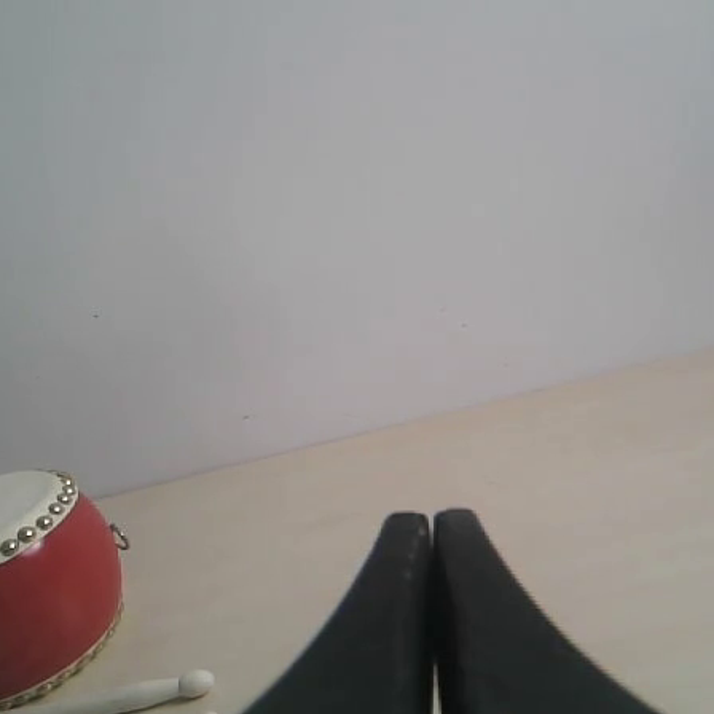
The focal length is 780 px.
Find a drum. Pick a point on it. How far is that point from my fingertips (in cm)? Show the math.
Where the fingertips would meet: pixel (428, 573), depth ≈ 12.0 cm
Drum: pixel (11, 612), depth ≈ 44.7 cm
Ahead = object depth - fingertip depth = 44.7 - 12.0 = 32.7 cm
Right of the fingertips ≈ -23.0 cm
Down from the fingertips ≈ 11.3 cm
Straight-line distance = sqrt(ahead^2 + right^2 + down^2) = sqrt(32.7^2 + (-23.0)^2 + 11.3^2) = 41.5 cm
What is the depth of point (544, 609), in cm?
44.6
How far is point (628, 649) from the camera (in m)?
0.405
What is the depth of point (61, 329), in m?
0.634
